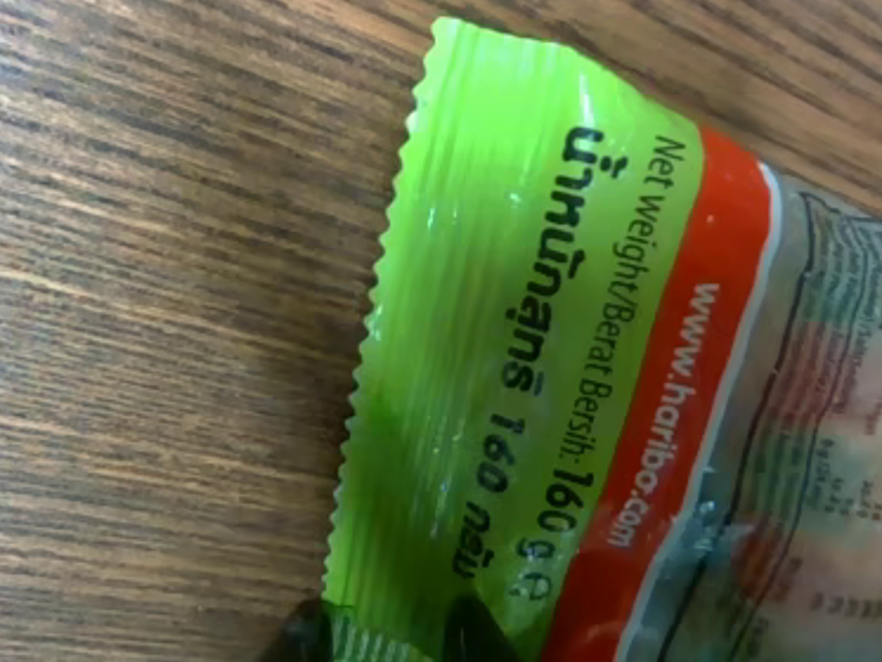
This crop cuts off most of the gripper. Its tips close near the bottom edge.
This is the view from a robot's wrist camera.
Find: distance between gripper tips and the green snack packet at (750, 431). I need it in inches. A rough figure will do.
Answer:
2 inches.
